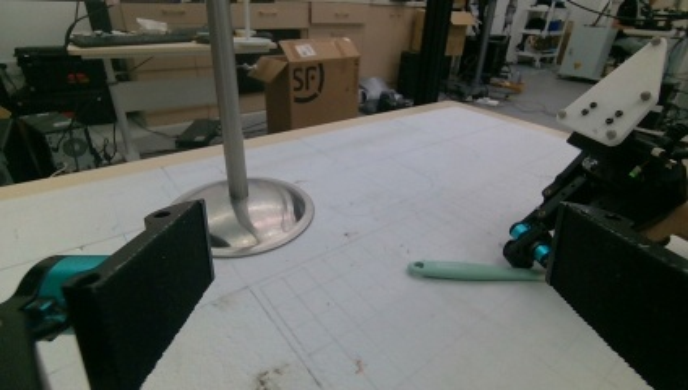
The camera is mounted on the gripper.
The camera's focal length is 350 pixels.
Query: Estimate the camera's range to the surface at (x=481, y=135). Use centimetres. Use a full sentence.
Result: The surface at (x=481, y=135) has a depth from the camera of 62 cm.
Query: how far is it the surface at (x=104, y=101) to the surface at (x=218, y=70)
Use centimetres. Use a full sentence.
Result: distance from the surface at (x=104, y=101) to the surface at (x=218, y=70) is roughly 261 cm
Query: How far back from the surface at (x=218, y=70) is the surface at (x=354, y=82) along the optical axis? Use centimetres. Use a full sentence.
Result: Along the optical axis, the surface at (x=354, y=82) lies beyond the surface at (x=218, y=70) by 186 cm.
Query: Which is the closer of the two, the surface at (x=477, y=324) or the surface at (x=167, y=140)? Use a full sentence.
Result: Of the surface at (x=477, y=324) and the surface at (x=167, y=140), the shallower in depth is the surface at (x=477, y=324).
